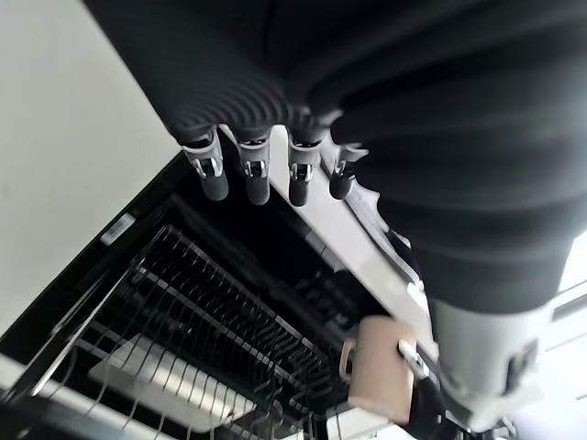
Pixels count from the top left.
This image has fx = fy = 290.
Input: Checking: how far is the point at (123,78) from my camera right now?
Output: 31.4 centimetres
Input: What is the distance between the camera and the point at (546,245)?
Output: 6.9 centimetres
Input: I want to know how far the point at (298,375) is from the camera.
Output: 59.0 centimetres
